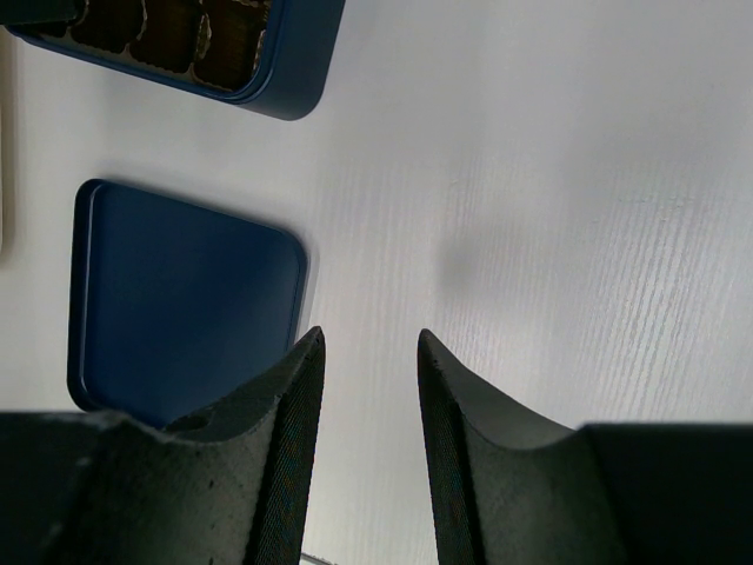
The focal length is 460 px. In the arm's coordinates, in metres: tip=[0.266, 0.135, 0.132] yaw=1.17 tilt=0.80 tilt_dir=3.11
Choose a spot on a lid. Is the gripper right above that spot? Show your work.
Lid: pixel (186, 291)
Spot straight below the gripper: (445, 286)
Gap right in the image ≈ -0.181 m
Gap up in the image ≈ -0.015 m
Image right, in the arm's axes = (cos(yaw), sin(yaw)) = (cos(1.17), sin(1.17)) = (0.390, 0.921)
Image up, in the arm's axes = (-sin(yaw), cos(yaw)) = (-0.921, 0.390)
Move = gap right * image right + gap up * image up = -0.181 * (0.390, 0.921) + (-0.015) * (-0.921, 0.390) = (-0.057, -0.173) m
Target = tip + move = (0.266, 0.135) + (-0.057, -0.173) = (0.209, -0.038) m
Length of the move = sqrt((-0.057)^2 + (-0.173)^2) = 0.182 m
Lined up (within 0.02 m)? 0.182 >= 0.02, so no
